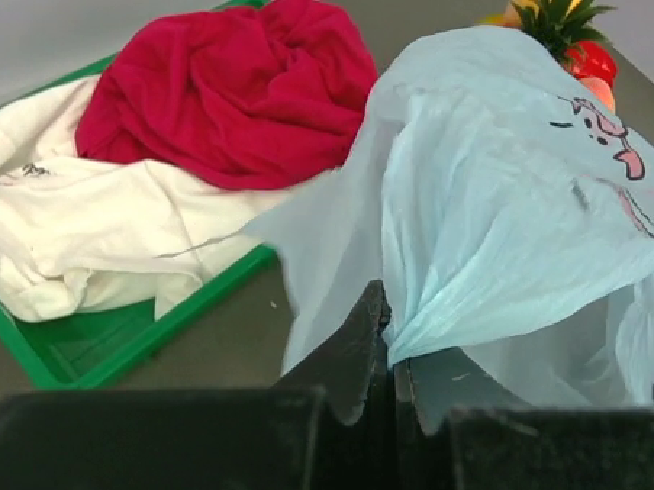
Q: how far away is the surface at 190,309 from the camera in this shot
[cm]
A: 43.3
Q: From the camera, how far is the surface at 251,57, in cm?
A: 53.3
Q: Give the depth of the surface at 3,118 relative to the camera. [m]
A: 0.476
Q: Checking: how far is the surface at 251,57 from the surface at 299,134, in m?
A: 0.089
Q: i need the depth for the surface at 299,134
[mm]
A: 517
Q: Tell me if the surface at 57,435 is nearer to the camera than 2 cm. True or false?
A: False.
